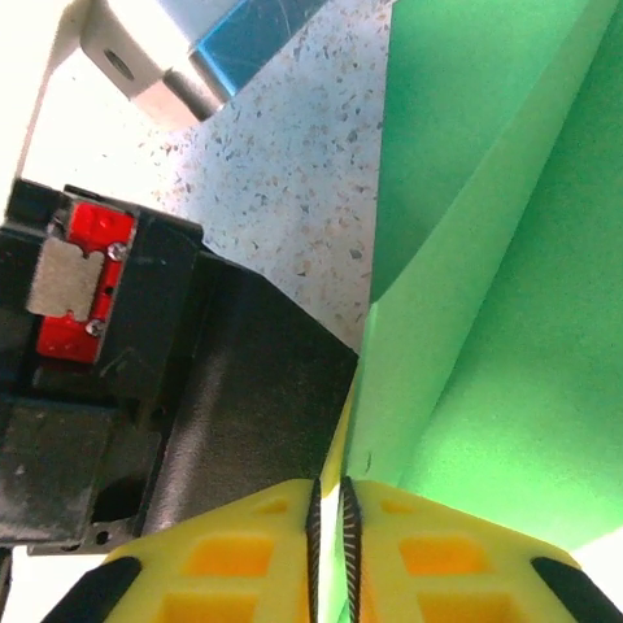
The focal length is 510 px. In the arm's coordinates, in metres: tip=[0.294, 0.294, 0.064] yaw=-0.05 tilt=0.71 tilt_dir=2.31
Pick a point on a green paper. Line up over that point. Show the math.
Green paper: at (557, 325)
Going straight down, the gripper lands at: (435, 444)
Gap right in the image ≈ 0.032 m
Gap up in the image ≈ 0.033 m
Image right, in the arm's axes = (cos(yaw), sin(yaw)) = (cos(-0.05), sin(-0.05)) = (0.999, -0.050)
Image up, in the arm's axes = (-sin(yaw), cos(yaw)) = (0.050, 0.999)
Move = gap right × image right + gap up × image up = 0.032 × (0.999, -0.050) + 0.033 × (0.050, 0.999) = (0.034, 0.031) m
Target = tip + move = (0.294, 0.294) + (0.034, 0.031) = (0.328, 0.325) m
Length of the move = √(0.034² + 0.031²) = 0.046 m
Lined up to begin with (within 0.02 m)? 0.046 ≥ 0.02, so no
